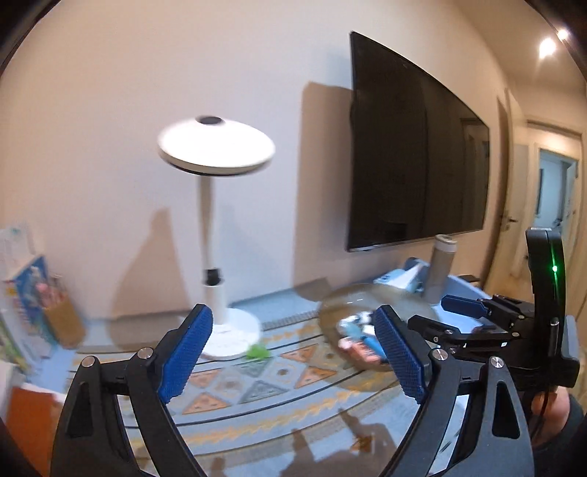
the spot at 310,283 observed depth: 62.1 cm
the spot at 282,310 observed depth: 54.7 cm
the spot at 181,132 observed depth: 25.4 cm
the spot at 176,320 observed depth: 47.4 cm
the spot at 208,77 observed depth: 34.9 cm
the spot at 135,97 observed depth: 30.2 cm
